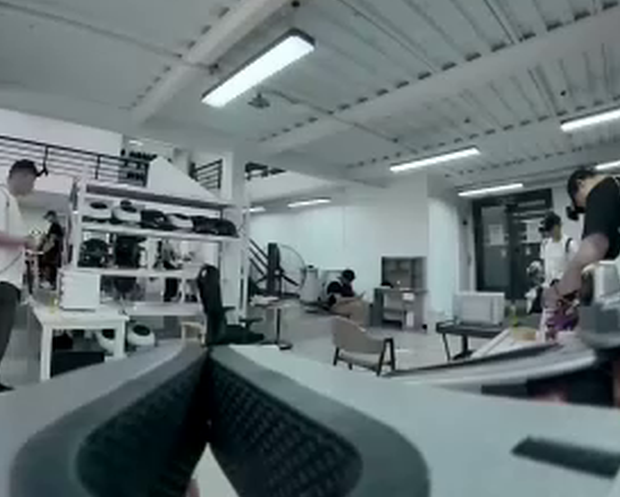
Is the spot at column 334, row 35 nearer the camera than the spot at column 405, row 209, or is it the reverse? The spot at column 334, row 35 is nearer.
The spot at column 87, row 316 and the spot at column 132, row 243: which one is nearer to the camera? It's the spot at column 87, row 316.
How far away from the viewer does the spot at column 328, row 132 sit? 4.18 m or so.
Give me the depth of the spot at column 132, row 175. 6.87 m or so.
